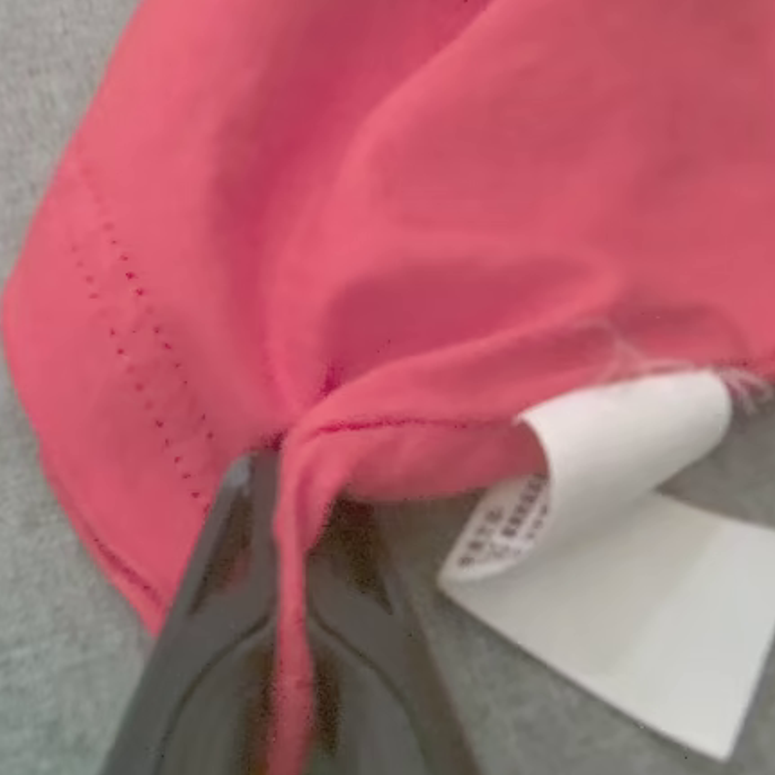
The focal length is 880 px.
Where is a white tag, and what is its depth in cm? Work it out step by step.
Location: (626, 583)
Edges: (576, 679), (728, 394)
Size in the image = √((728 - 576)² + (679 - 394)²) = 323 px
Actual size ≈ 3.7 cm
Distance = focal length × actual size / size in the image = 880 × 3.7 / 323 = 10.1 cm
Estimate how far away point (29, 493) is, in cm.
10.1
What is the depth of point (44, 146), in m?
0.131
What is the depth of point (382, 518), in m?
0.103
